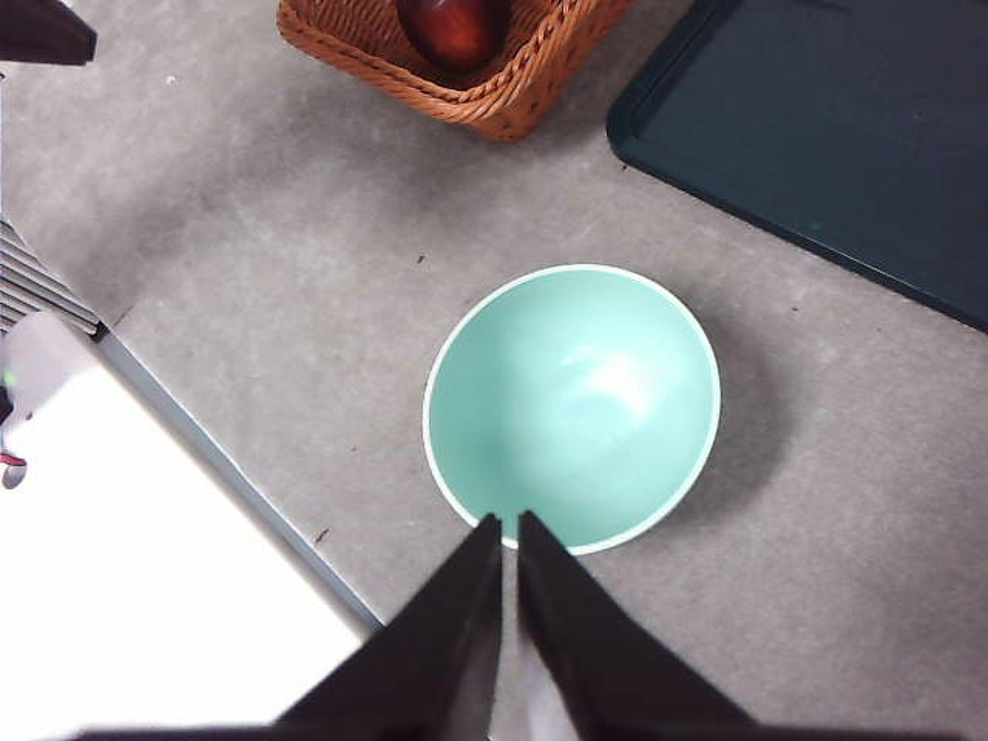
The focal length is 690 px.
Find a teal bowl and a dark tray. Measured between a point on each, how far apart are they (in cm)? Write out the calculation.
Teal bowl: pixel (571, 409), depth: about 32.9 cm
Dark tray: pixel (825, 119), depth: about 34.0 cm
Gap across the image: about 18.7 cm
Depth gap = 34.0 - 32.9 = 1.1 cm
Distance = sqrt(gap across the image^2 + depth gap^2) = sqrt(18.7^2 + 1.1^2) = 18.7 cm
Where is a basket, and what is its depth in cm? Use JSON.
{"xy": [502, 99], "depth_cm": 33.9}
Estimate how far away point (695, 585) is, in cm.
28.7
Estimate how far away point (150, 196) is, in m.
0.495
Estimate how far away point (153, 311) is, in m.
0.451
